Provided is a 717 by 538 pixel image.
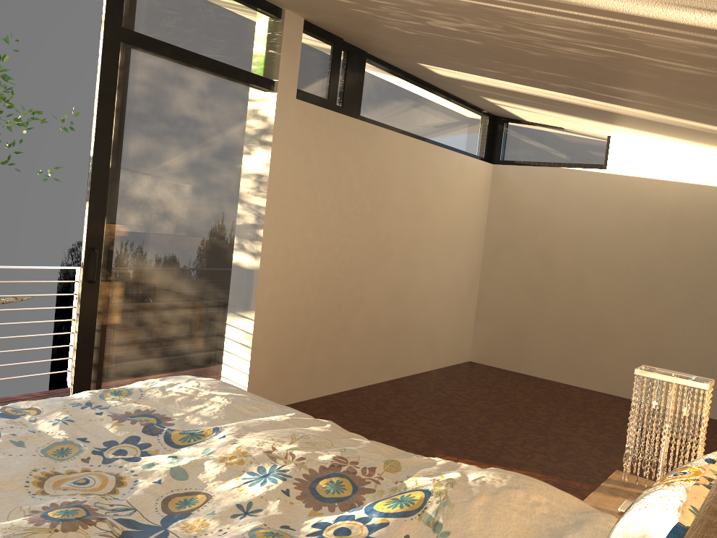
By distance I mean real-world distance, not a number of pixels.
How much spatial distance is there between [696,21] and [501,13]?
2.70 ft

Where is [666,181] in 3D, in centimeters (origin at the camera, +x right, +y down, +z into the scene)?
(261, -74, 524)

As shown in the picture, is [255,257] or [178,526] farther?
[255,257]

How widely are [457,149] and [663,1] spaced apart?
12.4ft

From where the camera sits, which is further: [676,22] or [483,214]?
[483,214]

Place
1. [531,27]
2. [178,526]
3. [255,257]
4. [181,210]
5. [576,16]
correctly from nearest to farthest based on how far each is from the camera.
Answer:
[178,526], [576,16], [531,27], [181,210], [255,257]

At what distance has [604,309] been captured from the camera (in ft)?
18.2

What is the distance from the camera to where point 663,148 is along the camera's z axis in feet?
17.2

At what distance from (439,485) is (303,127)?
9.85ft

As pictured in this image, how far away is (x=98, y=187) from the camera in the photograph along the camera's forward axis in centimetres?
311

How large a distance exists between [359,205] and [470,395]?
175 cm

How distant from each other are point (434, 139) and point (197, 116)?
2520mm

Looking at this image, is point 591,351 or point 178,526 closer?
point 178,526

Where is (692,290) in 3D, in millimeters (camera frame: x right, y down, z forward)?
(2765, 178, 5106)

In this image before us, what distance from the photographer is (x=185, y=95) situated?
342cm

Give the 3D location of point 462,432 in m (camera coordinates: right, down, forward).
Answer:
(0.67, 1.05, 4.07)

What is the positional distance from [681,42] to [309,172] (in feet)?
7.81

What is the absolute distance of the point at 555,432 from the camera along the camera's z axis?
4255mm

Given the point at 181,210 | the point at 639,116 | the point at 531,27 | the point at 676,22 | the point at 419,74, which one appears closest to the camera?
the point at 676,22

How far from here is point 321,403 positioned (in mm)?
4422

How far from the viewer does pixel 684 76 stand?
2924 mm

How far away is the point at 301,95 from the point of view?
13.3 feet

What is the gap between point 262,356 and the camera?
13.3ft
